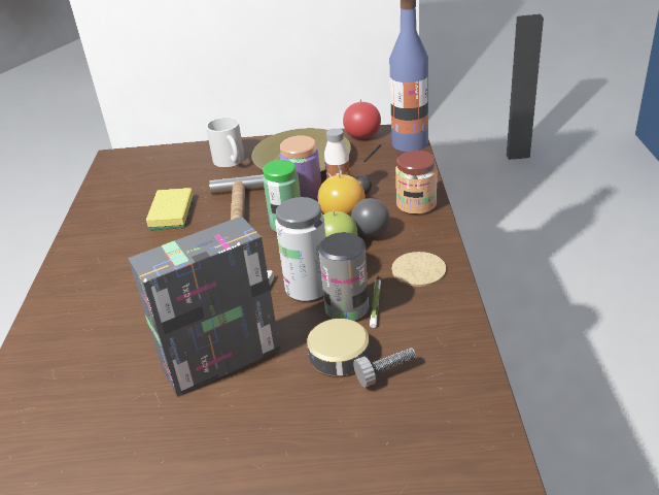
Query: the camera and the spot at pixel (196, 99) less than 70 cm apart? Reply YES or NO.
Result: NO
Query: How do the spot at pixel (493, 153) and the sponge at pixel (170, 209) compare, which is closer to the camera?
Result: The sponge at pixel (170, 209)
Query: i need the depth for the spot at pixel (209, 294)
Result: 89 cm
